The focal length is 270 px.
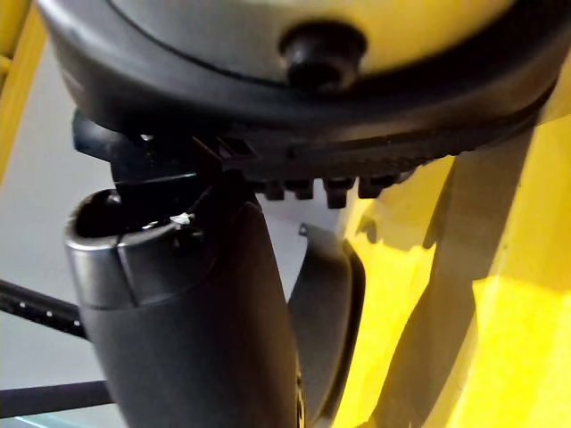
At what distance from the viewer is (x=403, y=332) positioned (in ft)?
0.349

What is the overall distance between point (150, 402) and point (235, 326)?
24 mm

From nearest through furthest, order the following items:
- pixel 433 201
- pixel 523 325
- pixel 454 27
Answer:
pixel 454 27, pixel 523 325, pixel 433 201

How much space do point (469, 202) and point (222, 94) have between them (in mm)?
77

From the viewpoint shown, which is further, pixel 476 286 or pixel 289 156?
pixel 476 286

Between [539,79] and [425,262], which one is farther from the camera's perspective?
[425,262]

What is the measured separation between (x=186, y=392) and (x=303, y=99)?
59 mm

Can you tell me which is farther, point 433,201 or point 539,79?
point 433,201

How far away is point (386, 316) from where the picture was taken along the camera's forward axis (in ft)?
0.362

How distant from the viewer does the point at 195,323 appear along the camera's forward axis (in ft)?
0.150

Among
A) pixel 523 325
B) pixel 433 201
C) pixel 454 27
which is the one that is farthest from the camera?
pixel 433 201

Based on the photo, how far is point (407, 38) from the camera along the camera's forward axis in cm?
4.3

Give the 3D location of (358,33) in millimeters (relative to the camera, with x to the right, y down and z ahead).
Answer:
(10, -28, 41)

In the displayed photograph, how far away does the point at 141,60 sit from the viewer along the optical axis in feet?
0.139

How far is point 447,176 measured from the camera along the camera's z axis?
9.0 cm

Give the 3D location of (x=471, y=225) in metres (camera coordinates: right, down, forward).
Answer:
(0.056, 0.002, 0.083)

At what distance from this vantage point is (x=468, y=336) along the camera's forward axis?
0.078 metres

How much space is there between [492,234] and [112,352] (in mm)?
95

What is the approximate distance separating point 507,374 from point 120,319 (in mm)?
85

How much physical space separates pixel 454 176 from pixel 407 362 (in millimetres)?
73

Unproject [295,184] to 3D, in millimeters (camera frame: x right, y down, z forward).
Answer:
(2, -11, 86)

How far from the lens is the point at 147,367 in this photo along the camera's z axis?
4.9 cm

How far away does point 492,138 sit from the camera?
53mm
